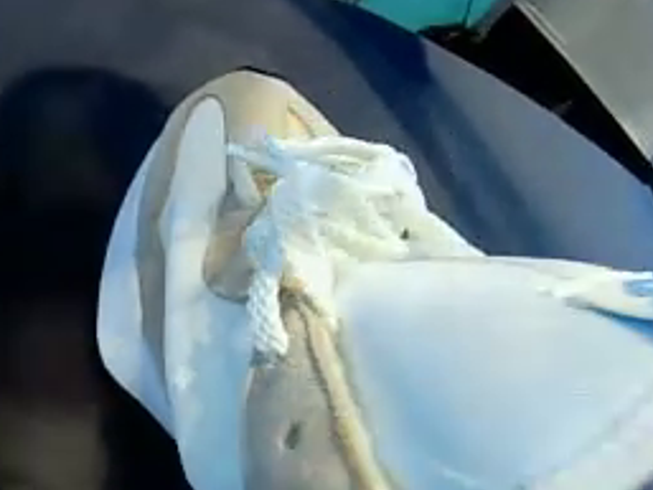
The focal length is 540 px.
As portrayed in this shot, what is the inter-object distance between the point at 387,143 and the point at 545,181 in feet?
0.676

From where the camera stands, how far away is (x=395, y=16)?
248.9cm

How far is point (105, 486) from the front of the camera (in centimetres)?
14.5

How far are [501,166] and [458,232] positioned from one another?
0.127 metres

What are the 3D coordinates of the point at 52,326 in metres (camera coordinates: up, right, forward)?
(-0.025, -0.093, 0.164)

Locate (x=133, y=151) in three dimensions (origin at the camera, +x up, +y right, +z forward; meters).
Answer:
(0.044, -0.082, 0.226)

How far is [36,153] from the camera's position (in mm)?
199

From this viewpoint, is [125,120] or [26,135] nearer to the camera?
[26,135]

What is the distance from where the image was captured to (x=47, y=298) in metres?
0.169

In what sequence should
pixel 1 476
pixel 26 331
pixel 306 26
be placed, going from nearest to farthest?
1. pixel 1 476
2. pixel 26 331
3. pixel 306 26

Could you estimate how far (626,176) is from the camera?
2.310 feet

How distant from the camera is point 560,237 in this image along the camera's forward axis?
0.421 meters

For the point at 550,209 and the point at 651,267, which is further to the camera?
the point at 651,267

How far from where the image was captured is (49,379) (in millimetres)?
154

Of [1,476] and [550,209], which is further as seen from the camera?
[550,209]

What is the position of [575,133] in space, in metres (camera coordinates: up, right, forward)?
(0.158, 0.319, 0.628)

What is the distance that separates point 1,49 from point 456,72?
38.4 cm

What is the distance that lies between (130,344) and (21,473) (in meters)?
0.054

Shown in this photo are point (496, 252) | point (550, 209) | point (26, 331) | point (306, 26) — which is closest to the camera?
point (26, 331)

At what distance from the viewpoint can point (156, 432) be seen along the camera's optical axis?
16.3 centimetres

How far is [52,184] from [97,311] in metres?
0.060

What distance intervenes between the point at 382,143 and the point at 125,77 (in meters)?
0.156

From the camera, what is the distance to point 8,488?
0.420ft
